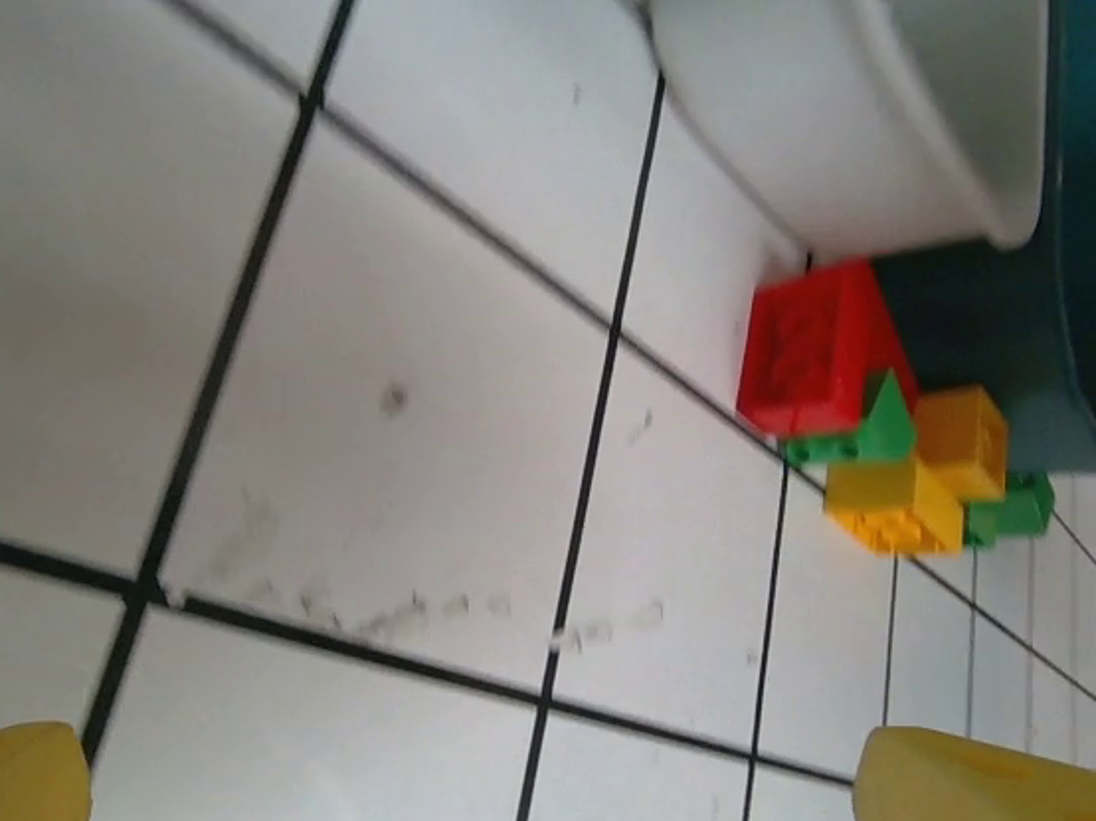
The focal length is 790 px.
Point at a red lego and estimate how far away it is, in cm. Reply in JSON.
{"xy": [822, 327], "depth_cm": 24.2}
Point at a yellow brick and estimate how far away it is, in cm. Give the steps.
Location: (962, 430)
Opposite edges: (961, 388), (961, 499)
Size in the image = 499 - 388 = 111 px
True size ≈ 4.2 cm
Depth = focal length * true size / size in the image = 790 * 4.2 / 111 = 29.9 cm
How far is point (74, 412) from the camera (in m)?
0.122
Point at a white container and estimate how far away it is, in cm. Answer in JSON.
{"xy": [883, 119], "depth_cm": 21.0}
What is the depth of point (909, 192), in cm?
23.6
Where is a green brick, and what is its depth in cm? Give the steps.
Location: (883, 436)
Opposite edges: (808, 464), (907, 409)
Size in the image = sqrt((907 - 808)^2 + (464 - 409)^2) = 113 px
True size ≈ 3.7 cm
Depth = focal length * true size / size in the image = 790 * 3.7 / 113 = 25.9 cm
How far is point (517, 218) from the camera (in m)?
0.192
